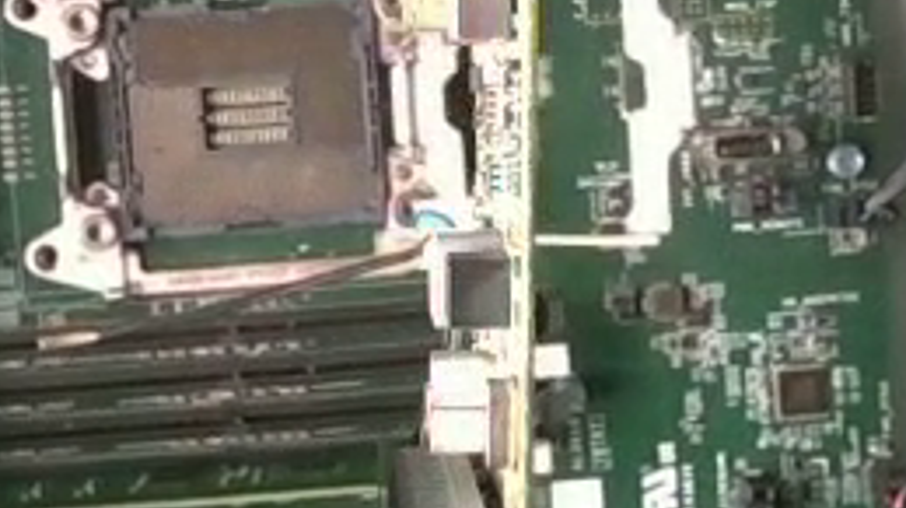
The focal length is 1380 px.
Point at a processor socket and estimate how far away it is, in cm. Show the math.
Pixel: (222, 120)
Edge pixels: (58, 142), (397, 119)
Size in pixels = sqrt((397 - 58)^2 + (142 - 119)^2) = 340 px
True size: about 7.5 cm
Depth = focal length * true size / size in pixels = 1380 * 7.5 / 340 = 30.4 cm
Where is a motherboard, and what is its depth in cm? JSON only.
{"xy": [743, 348], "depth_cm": 31.6}
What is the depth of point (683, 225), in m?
0.31
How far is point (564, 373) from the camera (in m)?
0.30
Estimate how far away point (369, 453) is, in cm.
31.1
